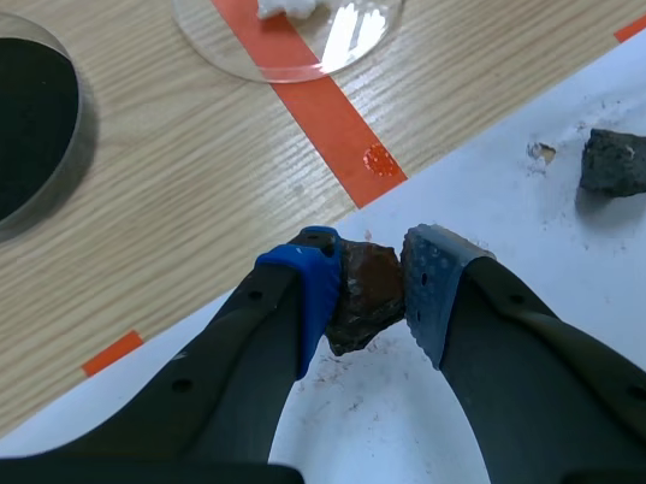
[request] What is the depth value of the dark grey mineral at 624,160, in cm?
[reply] 13.8
[request] Which one is more in the foreground, the surface at 450,294 or the white paper sheet at 616,299?
[reply] surface at 450,294
[request] Compare the depth of the surface at 255,436 and the surface at 355,259. Which is farther?
[reply] surface at 355,259
[request] between the surface at 575,241 and the surface at 277,335 which is further from camera
[reply] surface at 575,241
